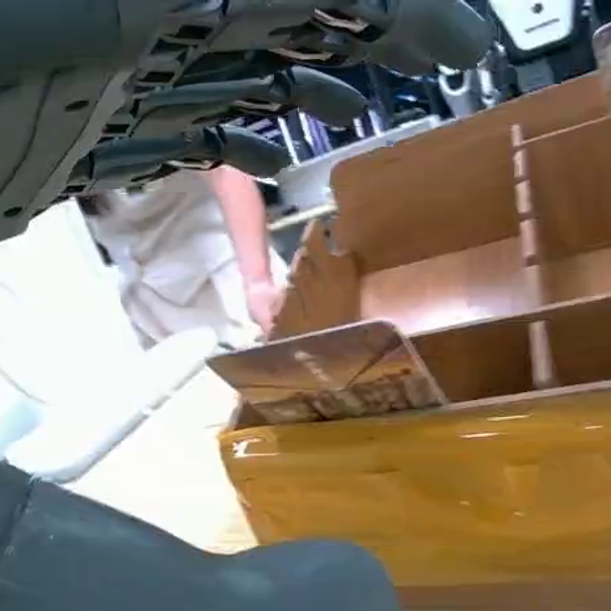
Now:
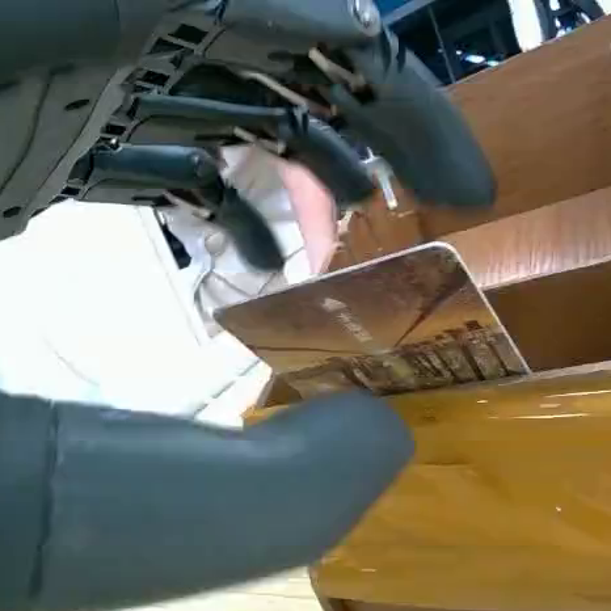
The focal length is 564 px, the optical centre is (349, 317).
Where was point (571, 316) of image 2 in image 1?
[475, 358]
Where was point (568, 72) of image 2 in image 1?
[476, 144]
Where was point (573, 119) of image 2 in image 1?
[481, 182]
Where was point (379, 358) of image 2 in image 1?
[334, 393]
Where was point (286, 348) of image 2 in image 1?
[261, 385]
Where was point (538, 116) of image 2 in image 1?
[453, 177]
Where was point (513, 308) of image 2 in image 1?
[434, 351]
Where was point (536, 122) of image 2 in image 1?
[451, 182]
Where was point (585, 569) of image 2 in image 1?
[484, 547]
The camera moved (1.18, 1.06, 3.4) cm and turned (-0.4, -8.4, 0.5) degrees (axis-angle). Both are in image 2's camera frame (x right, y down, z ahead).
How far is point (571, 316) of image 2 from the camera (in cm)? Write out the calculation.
In image 1: (475, 358)
Lens distortion: small
Corrected for the turn = (475, 358) rotated by (0.4, 8.4, -0.5) degrees = (566, 354)
Disparity in y = 354 − 316 = 38 px
Pixels from centre = 354 − 317 = 37 px
Depth = (focal length × move down − pixels from centre × move ahead) ÷ disparity = (564 × 1.06 − 37 × 3.4) ÷ 38 = (597.84 − 125.8) ÷ 38 = 472.04 ÷ 38 = 12.4 cm
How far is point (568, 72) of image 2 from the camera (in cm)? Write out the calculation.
In image 1: (476, 144)
Lens distortion: small
Corrected for the turn = (476, 144) rotated by (0.4, 8.4, -0.5) degrees = (565, 130)
Disparity in y = 130 − 72 = 58 px
Pixels from centre = 130 − 317 = -187 px
Depth = (focal length × move down − pixels from centre × move ahead) ÷ disparity = (564 × 1.06 − (-187) × 3.4) ÷ 58 = (597.84 − (-635.8)) ÷ 58 = 1233.64 ÷ 58 = 21.3 cm
